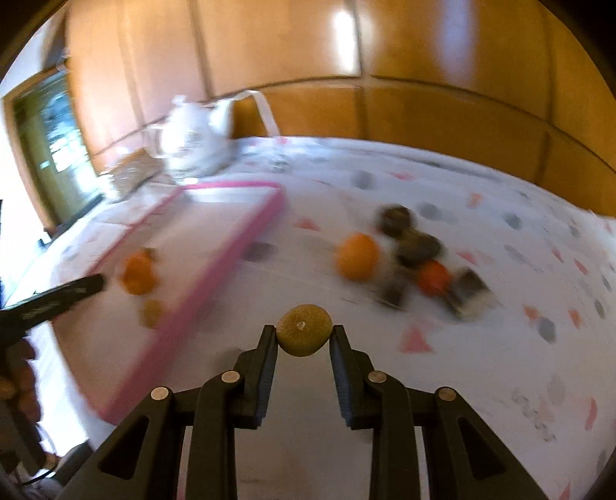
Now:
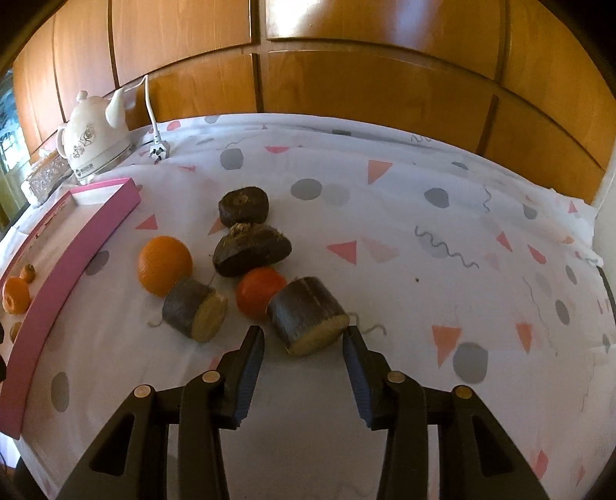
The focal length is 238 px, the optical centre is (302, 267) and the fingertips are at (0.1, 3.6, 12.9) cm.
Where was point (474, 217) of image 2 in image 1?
[537, 236]
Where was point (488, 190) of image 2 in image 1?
[545, 215]
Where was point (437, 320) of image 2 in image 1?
[525, 302]
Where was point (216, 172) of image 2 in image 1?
[350, 189]
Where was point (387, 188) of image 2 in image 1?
[481, 214]
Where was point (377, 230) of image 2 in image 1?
[481, 244]
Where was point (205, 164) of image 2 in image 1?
[338, 181]
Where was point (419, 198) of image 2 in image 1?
[502, 222]
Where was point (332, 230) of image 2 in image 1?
[454, 241]
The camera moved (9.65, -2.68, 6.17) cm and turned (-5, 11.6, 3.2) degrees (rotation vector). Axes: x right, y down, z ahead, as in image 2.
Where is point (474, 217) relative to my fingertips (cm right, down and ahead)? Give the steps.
In image 1: (537, 236)
Lens distortion: too large to triangulate
Depth ≈ 20.2 cm
Right of the camera ≈ 18.5 cm
Down from the camera ≈ -5.5 cm
Offset = (right, down, depth) − fingertips = (18.5, -5.5, 20.2) − (0.1, 3.6, 12.9) = (18.4, -9.1, 7.3) cm
Between the fingers? no
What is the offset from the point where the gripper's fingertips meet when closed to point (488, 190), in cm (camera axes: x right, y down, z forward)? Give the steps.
In image 1: (545, 215)
Lens distortion: too large to triangulate
Depth ≈ 19.2 cm
Right of the camera ≈ 20.6 cm
Down from the camera ≈ -8.5 cm
Offset = (right, down, depth) − fingertips = (20.6, -8.5, 19.2) − (0.1, 3.6, 12.9) = (20.5, -12.1, 6.3) cm
Between the fingers? no
